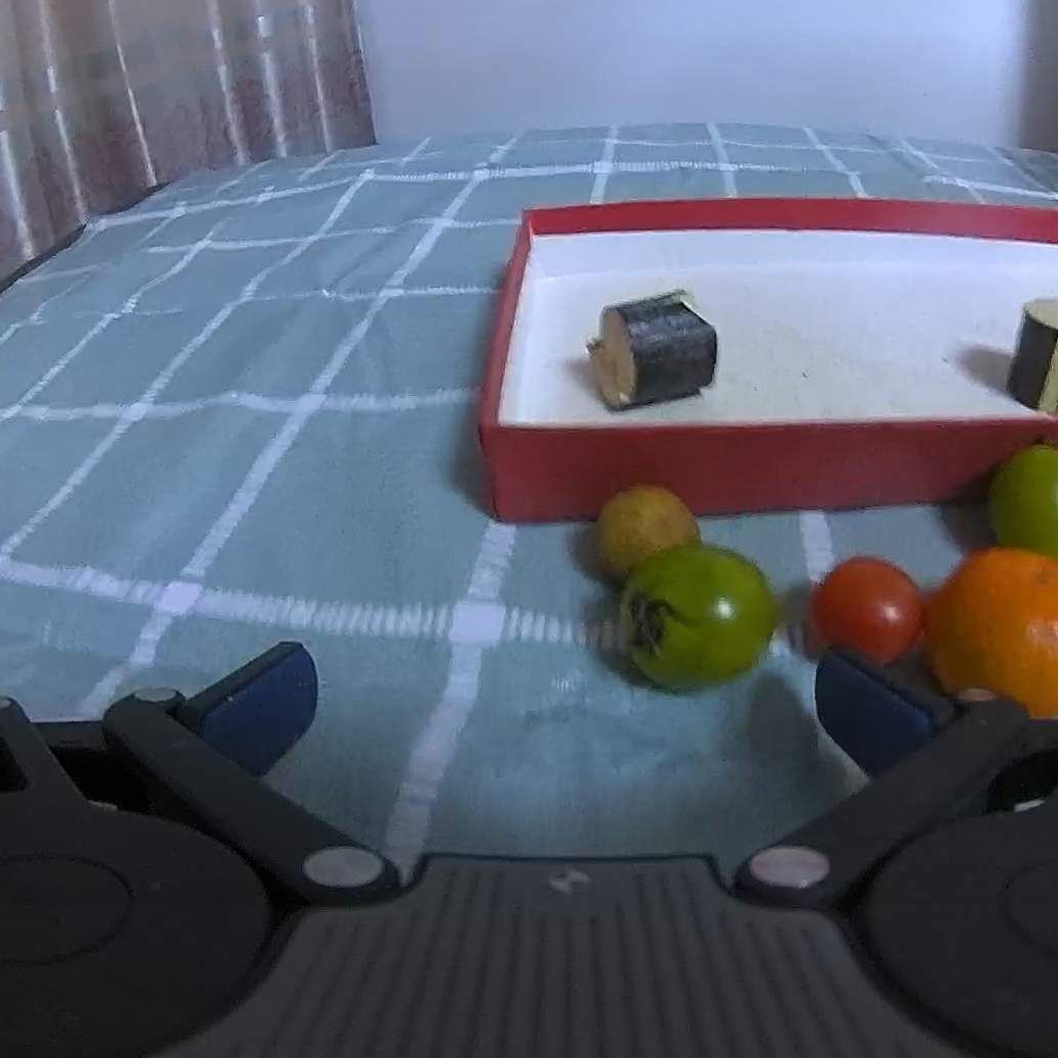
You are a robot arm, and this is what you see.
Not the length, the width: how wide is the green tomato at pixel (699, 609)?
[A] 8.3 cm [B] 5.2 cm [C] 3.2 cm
C
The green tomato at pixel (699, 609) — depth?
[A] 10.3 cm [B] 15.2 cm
B
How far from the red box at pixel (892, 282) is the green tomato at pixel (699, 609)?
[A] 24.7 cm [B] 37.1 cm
A
